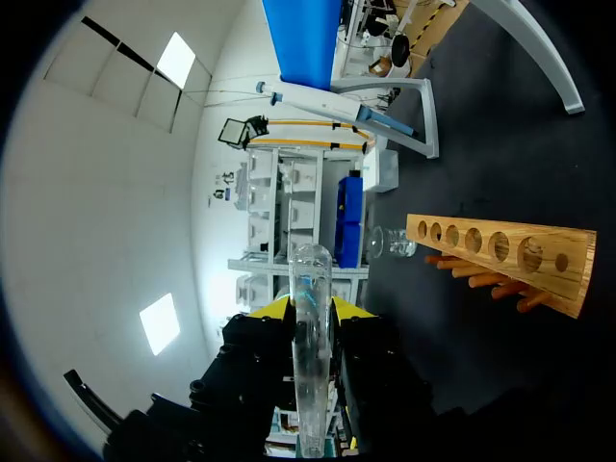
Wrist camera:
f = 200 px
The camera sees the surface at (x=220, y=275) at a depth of 250 cm.
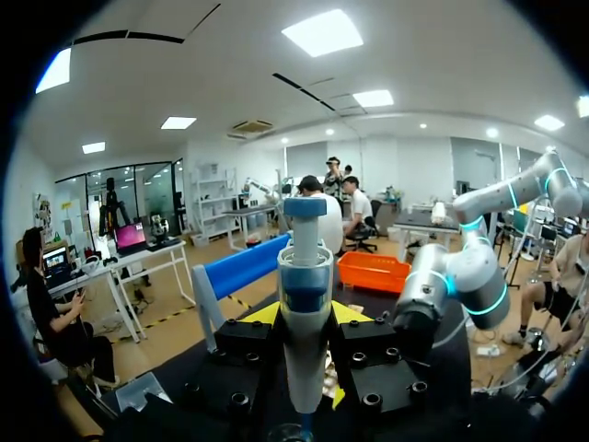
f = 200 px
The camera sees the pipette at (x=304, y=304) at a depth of 9 cm.
